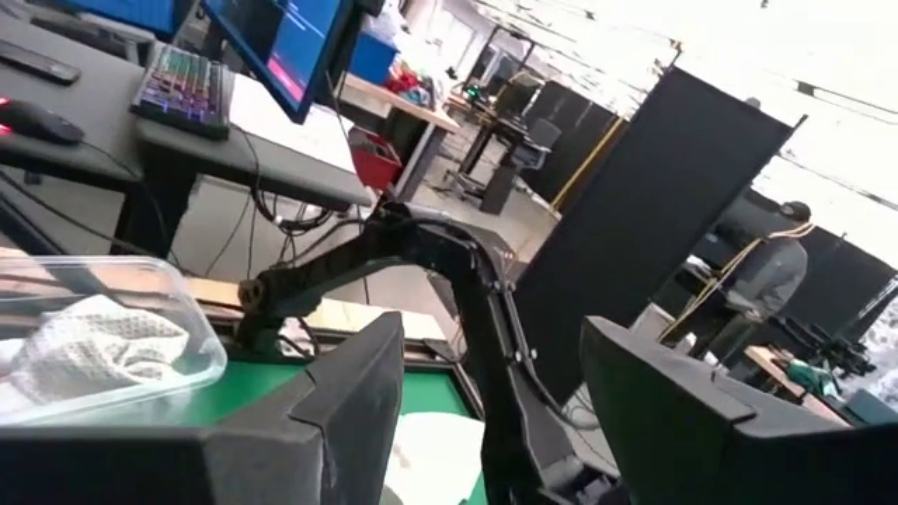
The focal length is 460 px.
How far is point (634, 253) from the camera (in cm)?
193.3
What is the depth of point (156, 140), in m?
0.864
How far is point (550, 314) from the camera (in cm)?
220.1
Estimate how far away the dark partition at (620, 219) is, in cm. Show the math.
True size ≈ 50.6 cm
Endpoints: (584, 189), (677, 266)
Size in pixels = √((677 − 584)² + (266 − 189)²) = 121 px
Distance from the camera = focal length × true size / size in pixels = 460 × 50.6 / 121 = 192.4 cm
